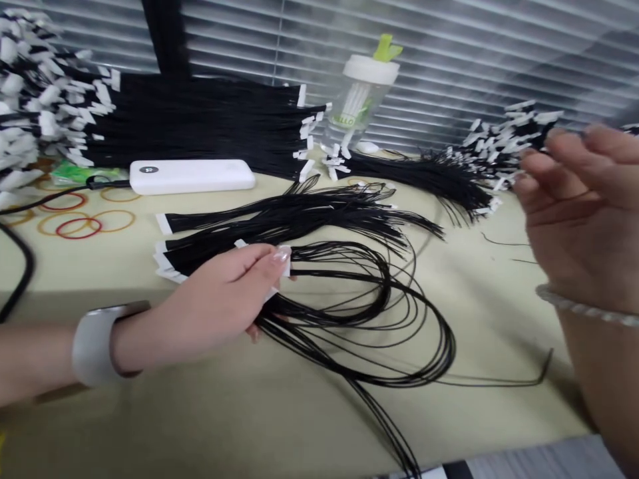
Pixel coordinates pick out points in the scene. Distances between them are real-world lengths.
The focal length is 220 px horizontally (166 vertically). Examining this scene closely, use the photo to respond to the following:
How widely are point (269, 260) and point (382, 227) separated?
20.8 cm

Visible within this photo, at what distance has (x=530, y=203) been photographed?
19.5 cm

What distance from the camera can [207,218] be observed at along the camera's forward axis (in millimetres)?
239

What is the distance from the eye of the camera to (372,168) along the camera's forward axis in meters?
0.401

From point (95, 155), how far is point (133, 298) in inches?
10.44

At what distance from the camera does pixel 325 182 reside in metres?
0.376

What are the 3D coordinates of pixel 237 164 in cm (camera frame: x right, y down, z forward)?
(-11.8, -14.4, 29.9)

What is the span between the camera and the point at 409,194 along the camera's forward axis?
1.324 feet

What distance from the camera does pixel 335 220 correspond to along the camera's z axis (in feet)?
0.965

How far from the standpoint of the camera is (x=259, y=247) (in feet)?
0.534

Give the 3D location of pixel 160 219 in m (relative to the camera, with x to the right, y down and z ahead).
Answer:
(-0.170, -0.029, 0.213)

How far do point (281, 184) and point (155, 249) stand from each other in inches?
8.69

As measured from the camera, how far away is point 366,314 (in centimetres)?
19.3

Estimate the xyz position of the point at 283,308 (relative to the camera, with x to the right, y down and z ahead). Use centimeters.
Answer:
(-2.6, 6.6, 15.7)

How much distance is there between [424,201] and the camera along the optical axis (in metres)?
0.396

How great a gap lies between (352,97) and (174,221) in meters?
0.403
